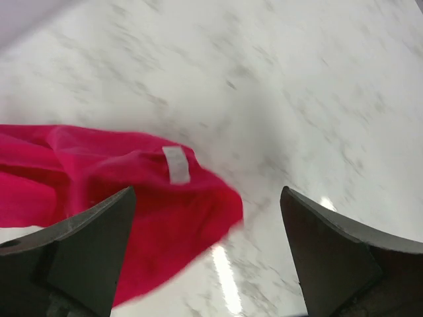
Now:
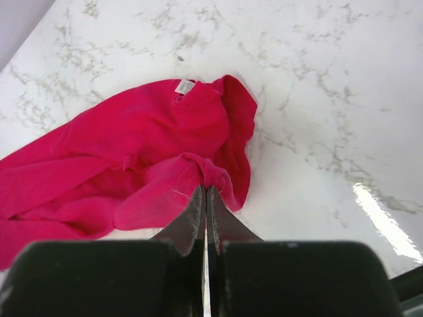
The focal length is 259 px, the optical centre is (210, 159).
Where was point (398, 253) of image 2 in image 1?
hidden
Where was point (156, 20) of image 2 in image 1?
[217, 40]
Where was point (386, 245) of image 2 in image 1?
hidden
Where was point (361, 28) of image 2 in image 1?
[385, 119]
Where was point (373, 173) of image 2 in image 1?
hidden
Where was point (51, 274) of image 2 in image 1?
on the gripper
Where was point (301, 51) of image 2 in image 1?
[334, 119]
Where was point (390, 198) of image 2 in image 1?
hidden
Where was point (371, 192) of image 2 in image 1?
hidden
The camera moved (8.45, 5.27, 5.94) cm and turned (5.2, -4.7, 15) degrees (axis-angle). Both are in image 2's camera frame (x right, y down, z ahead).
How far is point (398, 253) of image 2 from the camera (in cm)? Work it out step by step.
Match in image 1: hidden, so can't triangulate
Depth by eye ≈ 23.6 cm
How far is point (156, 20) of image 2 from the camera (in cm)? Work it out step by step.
Match in image 1: (217, 40)
Lens distortion: small
Without the rotation = (217, 40) rotated by (-5.2, 4.7, -15) degrees = (210, 67)
Disparity in x = 210 - 156 = 54 px
Pixels from centre = 210 - 210 = 0 px
Depth = (focal length * move right - pixels from centre * move ahead) / disparity = (259 * 8.45 - 0 * 5.94) / 54 = (2188.55 - 0) / 54 = 2188.55 / 54 = 40.5 cm
